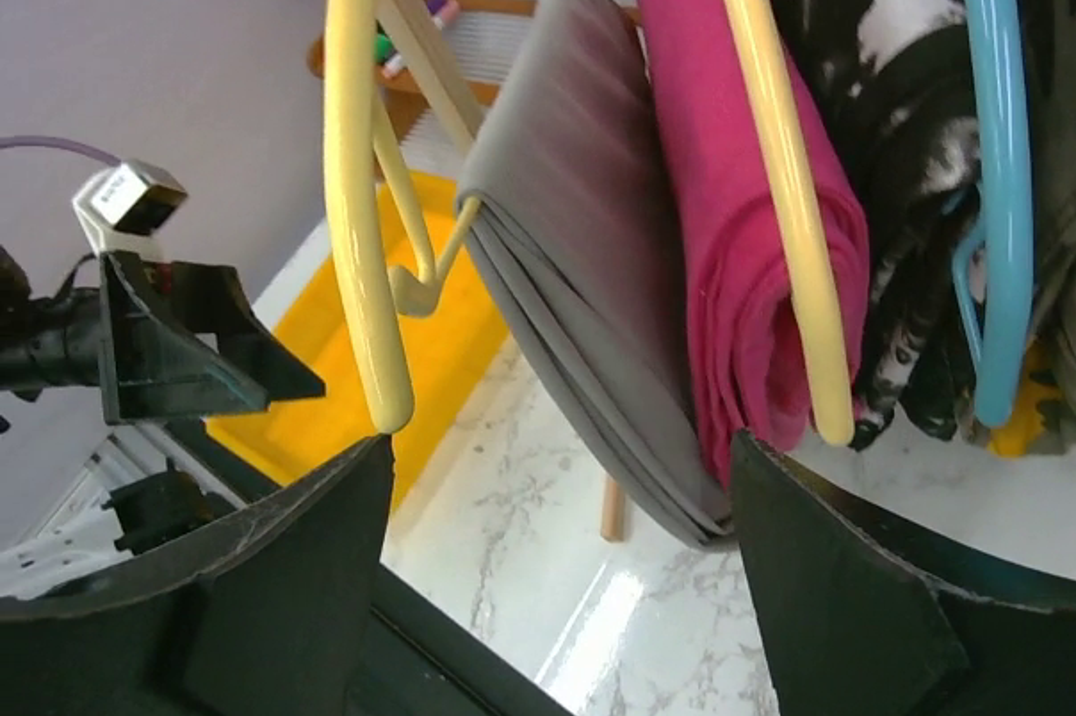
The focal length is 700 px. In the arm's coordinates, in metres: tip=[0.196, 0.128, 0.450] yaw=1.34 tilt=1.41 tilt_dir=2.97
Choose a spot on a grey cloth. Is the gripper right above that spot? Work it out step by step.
Grey cloth: at (576, 234)
Spot straight below the gripper: (764, 674)
Offset right in the image: about -0.010 m
Offset up in the image: about 0.101 m
Image right, in the arm's axes = (cos(yaw), sin(yaw)) = (cos(1.34), sin(1.34)) = (0.229, 0.973)
Image up, in the arm's axes = (-sin(yaw), cos(yaw)) = (-0.973, 0.229)
Move = offset right * image right + offset up * image up = -0.010 * (0.229, 0.973) + 0.101 * (-0.973, 0.229) = (-0.101, 0.013) m
Target = tip + move = (0.196, 0.128) + (-0.101, 0.013) = (0.095, 0.141) m
Length of the move = sqrt((-0.101)^2 + 0.013^2) = 0.102 m
Lined up (within 0.02 m)? 0.102 >= 0.02, so no
